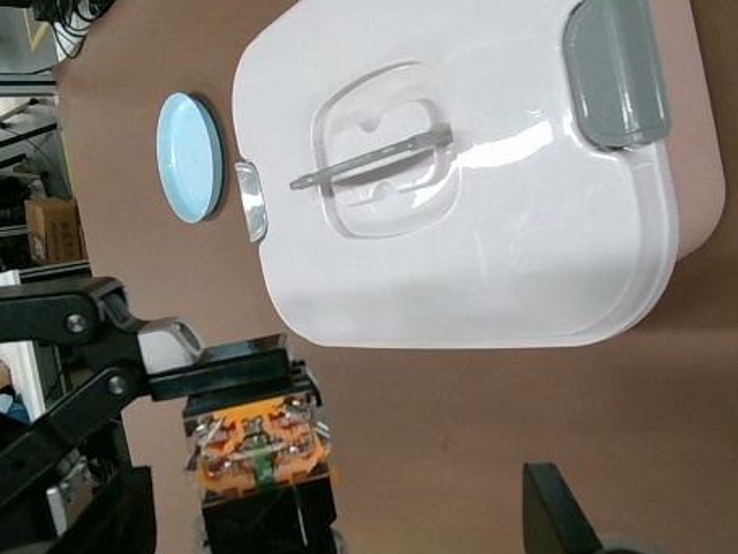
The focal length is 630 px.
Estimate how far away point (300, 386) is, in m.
0.17
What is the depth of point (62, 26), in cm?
126.3
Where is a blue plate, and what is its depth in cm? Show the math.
Location: (190, 159)
Edge pixels: (190, 98), (190, 222)
Size in the image = 222 − 98 = 124 px
Real size ≈ 18.2 cm
Depth = focal length × real size ÷ size in the image = 630 × 18.2 ÷ 124 = 92.5 cm
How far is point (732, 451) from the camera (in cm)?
40.0
